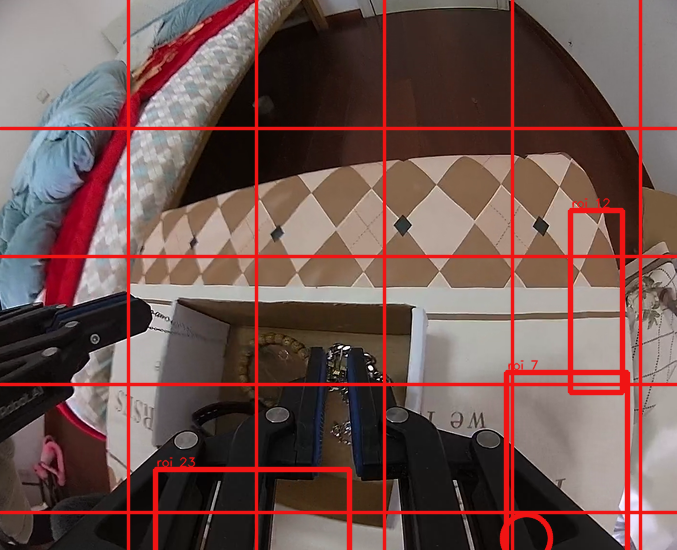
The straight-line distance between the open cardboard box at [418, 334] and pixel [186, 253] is 291 mm.
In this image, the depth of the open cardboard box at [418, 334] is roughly 141 mm.
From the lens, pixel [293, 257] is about 268 mm away.
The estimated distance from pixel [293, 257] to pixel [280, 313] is 81 mm.
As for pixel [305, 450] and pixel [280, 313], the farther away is pixel [280, 313].
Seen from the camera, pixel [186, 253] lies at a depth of 322 mm.
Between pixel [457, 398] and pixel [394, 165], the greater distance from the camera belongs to pixel [394, 165].
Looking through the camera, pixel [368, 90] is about 1005 mm away.
